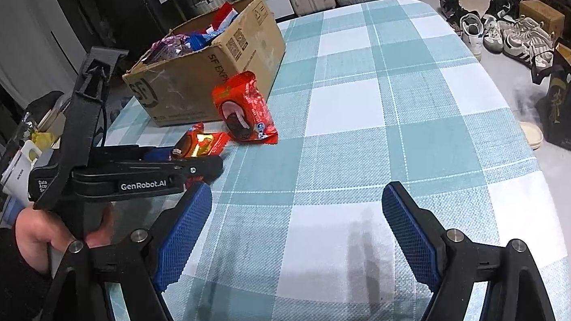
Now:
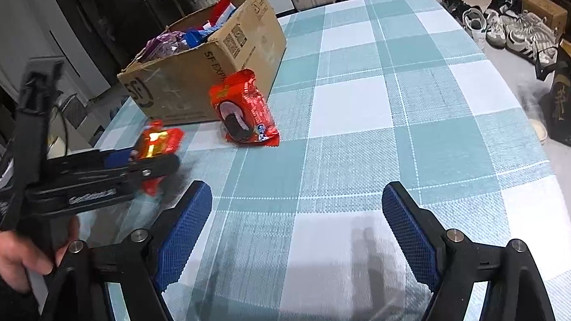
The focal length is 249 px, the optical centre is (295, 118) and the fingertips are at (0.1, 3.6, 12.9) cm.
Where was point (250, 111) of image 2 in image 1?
[251, 111]
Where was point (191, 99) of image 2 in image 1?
[194, 99]
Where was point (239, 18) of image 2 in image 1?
[241, 23]
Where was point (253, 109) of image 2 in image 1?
[254, 108]
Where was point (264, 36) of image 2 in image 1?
[264, 41]
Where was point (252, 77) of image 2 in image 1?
[252, 79]
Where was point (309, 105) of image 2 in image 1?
[306, 106]
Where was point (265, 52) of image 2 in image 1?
[265, 56]
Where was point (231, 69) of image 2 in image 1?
[233, 71]
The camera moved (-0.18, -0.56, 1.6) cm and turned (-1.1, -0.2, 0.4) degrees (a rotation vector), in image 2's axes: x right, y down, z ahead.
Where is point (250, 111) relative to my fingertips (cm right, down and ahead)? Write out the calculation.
In image 1: (251, 111)
Lens distortion: small
With the camera's turn undone = (251, 111) rotated by (1.1, 0.2, -0.4) degrees = (252, 107)
Disparity in y = 107 − 111 = -4 px, too small to triangulate
Estimated depth ≈ 24.6 cm
Right of the camera = (x − centre x) × depth ÷ focal length = (250 − 295) × 24.6 ÷ 249 = -4.4 cm
Down from the camera = (y − centre y) × depth ÷ focal length = (111 − 118) × 24.6 ÷ 249 = -0.7 cm
Offset = (right, down, depth) − fingertips = (-4.4, -0.7, 24.6) − (0.1, 3.6, 12.9) = (-4.5, -4.3, 11.7) cm
Between the fingers? no
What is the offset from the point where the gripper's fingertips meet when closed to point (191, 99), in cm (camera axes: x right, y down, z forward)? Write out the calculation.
In image 1: (194, 99)
Lens distortion: small
With the camera's turn undone = (194, 99) rotated by (1.1, 0.2, -0.4) degrees = (195, 95)
Disparity in x = 195 − 191 = 4 px, too small to triangulate
Estimated depth ≈ 31.3 cm
Right of the camera ≈ -14.0 cm
Down from the camera ≈ -2.5 cm
Offset = (right, down, depth) − fingertips = (-14.0, -2.5, 31.3) − (0.1, 3.6, 12.9) = (-14.1, -6.1, 18.4) cm
Between the fingers? no
